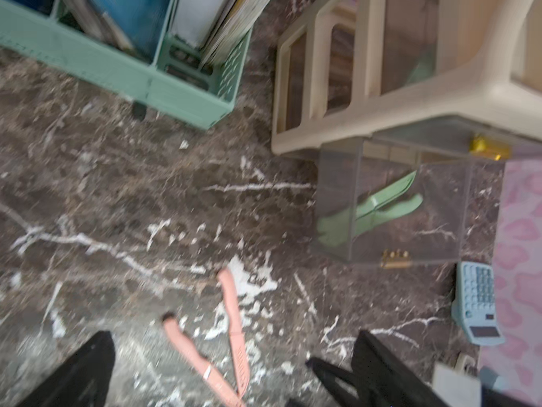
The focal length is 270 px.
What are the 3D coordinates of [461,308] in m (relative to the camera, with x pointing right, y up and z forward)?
(0.371, -0.194, 0.603)

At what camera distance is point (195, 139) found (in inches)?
13.06

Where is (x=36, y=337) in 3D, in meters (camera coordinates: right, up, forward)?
(-0.247, -0.133, 0.253)

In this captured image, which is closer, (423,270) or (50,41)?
(50,41)

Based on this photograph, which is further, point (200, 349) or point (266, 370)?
point (266, 370)

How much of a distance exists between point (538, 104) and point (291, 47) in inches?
9.84

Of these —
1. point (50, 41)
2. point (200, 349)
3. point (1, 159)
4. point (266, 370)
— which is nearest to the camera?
point (50, 41)

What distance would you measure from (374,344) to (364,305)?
441 millimetres

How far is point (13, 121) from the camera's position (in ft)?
0.770

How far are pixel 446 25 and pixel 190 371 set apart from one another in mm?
410

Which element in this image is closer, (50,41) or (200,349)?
(50,41)

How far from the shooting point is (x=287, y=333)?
0.416 meters

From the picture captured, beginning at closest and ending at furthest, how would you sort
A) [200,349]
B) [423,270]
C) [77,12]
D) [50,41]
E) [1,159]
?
[77,12] < [50,41] < [1,159] < [200,349] < [423,270]

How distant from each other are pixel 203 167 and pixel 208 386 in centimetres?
27.2

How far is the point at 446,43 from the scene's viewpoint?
0.191m

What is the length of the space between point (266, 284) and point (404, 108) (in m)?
0.273

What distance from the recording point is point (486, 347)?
698 millimetres

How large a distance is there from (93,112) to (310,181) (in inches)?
12.06

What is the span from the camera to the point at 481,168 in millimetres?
663

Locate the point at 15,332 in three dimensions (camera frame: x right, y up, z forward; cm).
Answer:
(-26.3, -12.6, 24.4)

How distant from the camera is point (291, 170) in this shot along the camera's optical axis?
409mm

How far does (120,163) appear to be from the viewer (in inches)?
11.34

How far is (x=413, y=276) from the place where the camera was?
55.8 cm
